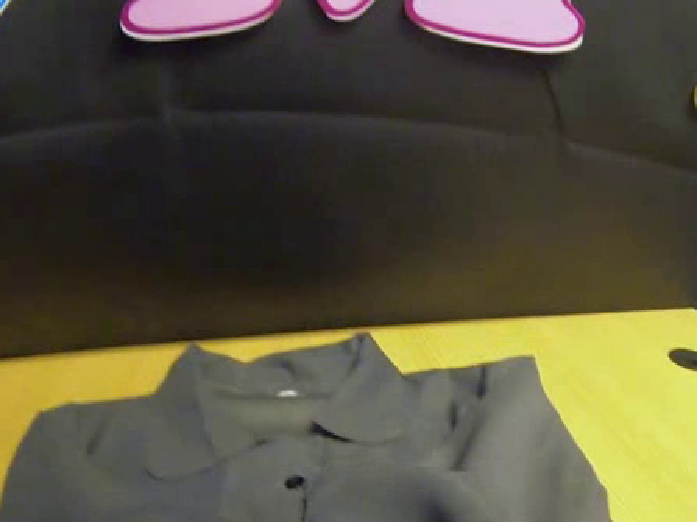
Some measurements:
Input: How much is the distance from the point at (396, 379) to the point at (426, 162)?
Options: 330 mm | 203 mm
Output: 203 mm
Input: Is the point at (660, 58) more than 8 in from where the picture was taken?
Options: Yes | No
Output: Yes
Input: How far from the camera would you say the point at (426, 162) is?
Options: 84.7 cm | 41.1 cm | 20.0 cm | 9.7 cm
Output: 41.1 cm
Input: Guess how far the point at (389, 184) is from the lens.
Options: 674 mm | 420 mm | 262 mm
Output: 420 mm
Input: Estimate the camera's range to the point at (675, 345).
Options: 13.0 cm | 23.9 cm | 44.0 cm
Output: 44.0 cm
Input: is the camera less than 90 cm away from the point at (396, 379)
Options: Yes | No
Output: Yes
